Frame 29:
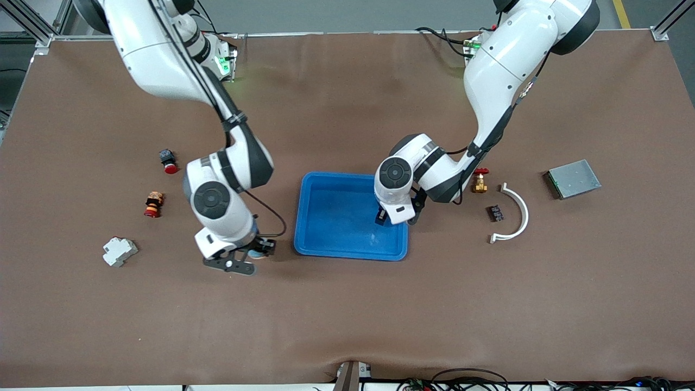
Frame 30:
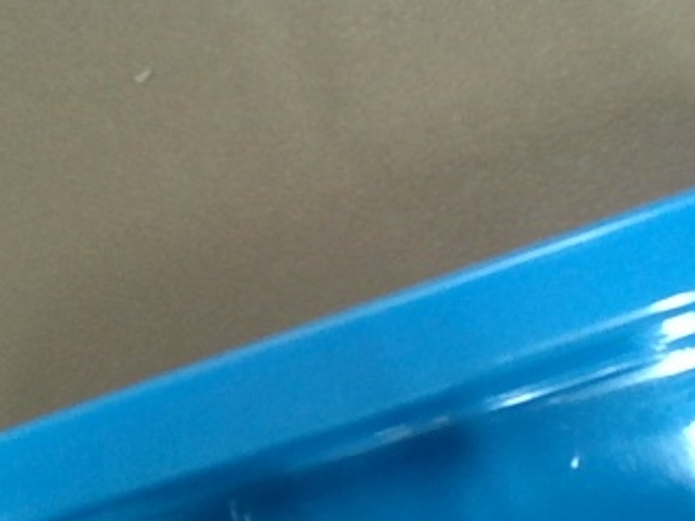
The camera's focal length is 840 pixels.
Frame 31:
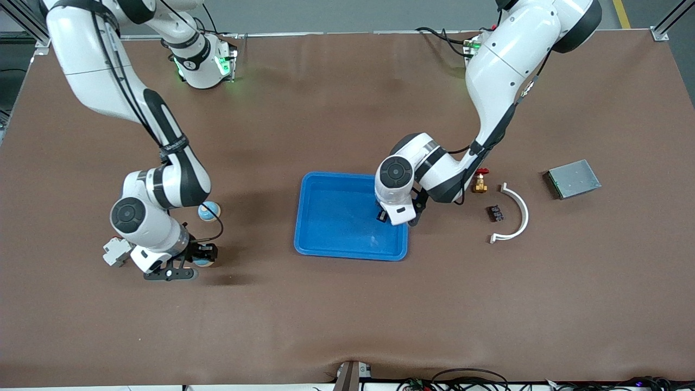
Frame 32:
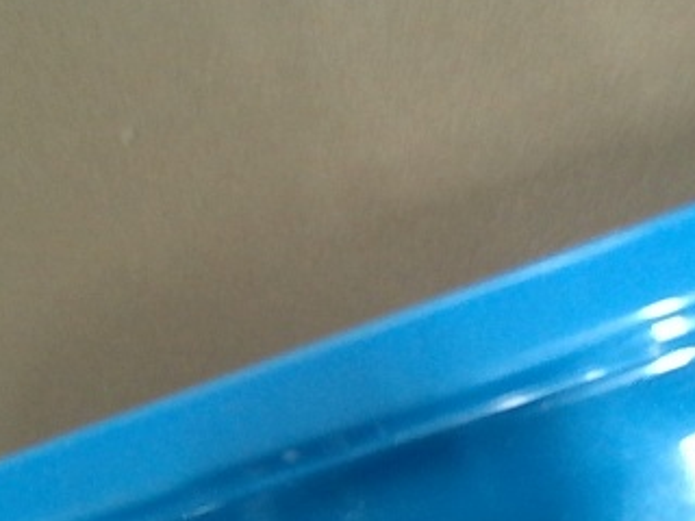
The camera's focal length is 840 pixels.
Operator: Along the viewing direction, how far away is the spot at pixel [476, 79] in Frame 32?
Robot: 14.9 cm
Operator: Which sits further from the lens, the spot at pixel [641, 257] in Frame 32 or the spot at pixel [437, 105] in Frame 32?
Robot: the spot at pixel [437, 105] in Frame 32
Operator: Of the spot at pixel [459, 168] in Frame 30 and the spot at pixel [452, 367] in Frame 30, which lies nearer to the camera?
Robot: the spot at pixel [452, 367] in Frame 30
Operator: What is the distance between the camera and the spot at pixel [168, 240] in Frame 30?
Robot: 14.4 cm
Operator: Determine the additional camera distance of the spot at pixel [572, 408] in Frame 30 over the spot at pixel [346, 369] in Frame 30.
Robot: 2.4 cm
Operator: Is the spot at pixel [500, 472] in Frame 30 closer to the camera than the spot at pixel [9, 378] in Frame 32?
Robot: yep
